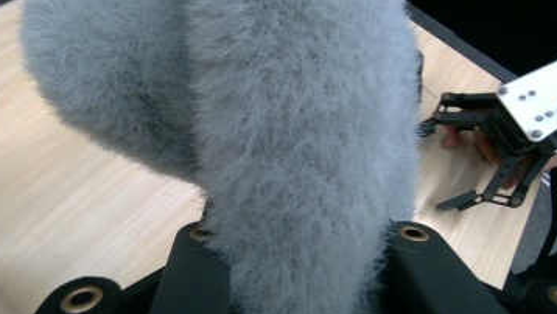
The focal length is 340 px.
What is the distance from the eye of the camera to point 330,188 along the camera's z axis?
2.62 inches

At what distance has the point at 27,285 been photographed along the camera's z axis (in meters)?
0.25

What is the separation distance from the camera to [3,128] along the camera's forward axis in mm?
299

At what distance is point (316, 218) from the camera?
66 millimetres

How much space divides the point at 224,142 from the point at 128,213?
10.33 inches

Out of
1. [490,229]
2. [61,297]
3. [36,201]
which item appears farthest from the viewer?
[490,229]

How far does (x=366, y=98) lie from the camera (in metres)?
0.07

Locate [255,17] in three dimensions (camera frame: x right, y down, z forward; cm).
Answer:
(-0.4, -2.6, 6.3)

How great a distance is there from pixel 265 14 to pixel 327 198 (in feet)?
0.12

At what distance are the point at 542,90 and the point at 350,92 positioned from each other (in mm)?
306

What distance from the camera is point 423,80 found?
0.46 metres

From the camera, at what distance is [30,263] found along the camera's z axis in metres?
0.26

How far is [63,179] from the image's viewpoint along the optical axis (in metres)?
0.29

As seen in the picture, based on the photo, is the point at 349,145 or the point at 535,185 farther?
the point at 535,185

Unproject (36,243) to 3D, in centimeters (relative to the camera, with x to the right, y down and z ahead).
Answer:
(-20.0, 7.1, 26.5)

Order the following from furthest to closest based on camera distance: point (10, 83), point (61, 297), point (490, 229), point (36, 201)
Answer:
point (490, 229) → point (10, 83) → point (36, 201) → point (61, 297)

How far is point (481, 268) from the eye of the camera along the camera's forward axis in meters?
0.35

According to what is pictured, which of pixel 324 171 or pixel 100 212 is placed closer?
pixel 324 171

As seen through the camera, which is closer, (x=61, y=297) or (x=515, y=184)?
(x=61, y=297)

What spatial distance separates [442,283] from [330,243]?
0.068ft

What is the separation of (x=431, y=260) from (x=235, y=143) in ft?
0.15

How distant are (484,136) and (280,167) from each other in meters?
0.41

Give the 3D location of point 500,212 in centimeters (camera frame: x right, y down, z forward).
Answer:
(24.9, 6.2, 39.3)
